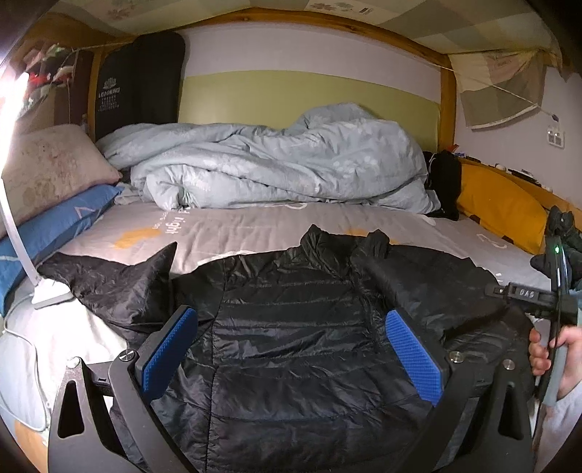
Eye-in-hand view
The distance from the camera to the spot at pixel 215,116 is 88.2 cm.
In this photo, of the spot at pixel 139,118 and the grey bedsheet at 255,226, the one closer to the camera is the grey bedsheet at 255,226.
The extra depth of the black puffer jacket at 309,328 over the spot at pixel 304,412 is 12.3 cm.
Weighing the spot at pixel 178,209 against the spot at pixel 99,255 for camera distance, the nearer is the spot at pixel 99,255.
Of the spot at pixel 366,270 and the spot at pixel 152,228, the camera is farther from the spot at pixel 152,228.
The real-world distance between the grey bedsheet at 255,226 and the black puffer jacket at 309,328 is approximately 36.7 cm.
